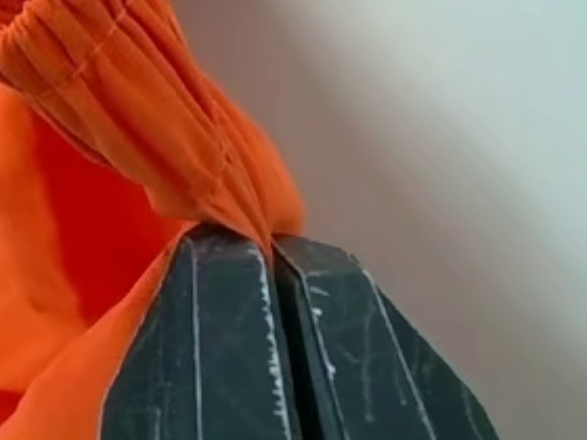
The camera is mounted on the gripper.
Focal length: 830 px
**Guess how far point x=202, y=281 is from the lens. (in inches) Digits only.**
2.9

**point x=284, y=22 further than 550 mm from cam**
No

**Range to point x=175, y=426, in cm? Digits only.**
6.1

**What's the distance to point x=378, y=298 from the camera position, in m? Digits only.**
0.074

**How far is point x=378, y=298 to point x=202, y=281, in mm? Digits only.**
16

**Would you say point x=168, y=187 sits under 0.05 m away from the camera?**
No

